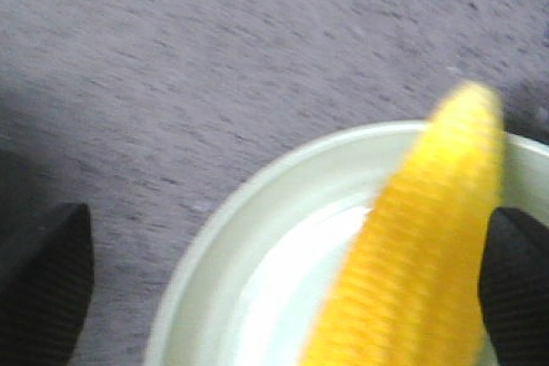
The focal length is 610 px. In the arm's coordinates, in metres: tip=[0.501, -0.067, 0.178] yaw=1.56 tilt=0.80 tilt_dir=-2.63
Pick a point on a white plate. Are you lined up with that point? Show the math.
White plate: at (247, 289)
Spot straight below the gripper: (383, 266)
Error right in the image ≈ -0.069 m
Error up in the image ≈ -0.007 m
Image right, in the arm's axes = (cos(yaw), sin(yaw)) = (cos(1.56), sin(1.56)) = (0.011, 1.000)
Image up, in the arm's axes = (-sin(yaw), cos(yaw)) = (-1.000, 0.011)
Move = error right * image right + error up * image up = -0.069 * (0.011, 1.000) + (-0.007) * (-1.000, 0.011) = (0.006, -0.069) m
Target = tip + move = (0.501, -0.067) + (0.006, -0.069) = (0.507, -0.136) m
Distance to move = sqrt(0.006^2 + (-0.069)^2) = 0.069 m
Lined up (within 0.02 m)? 0.069 >= 0.02, so no
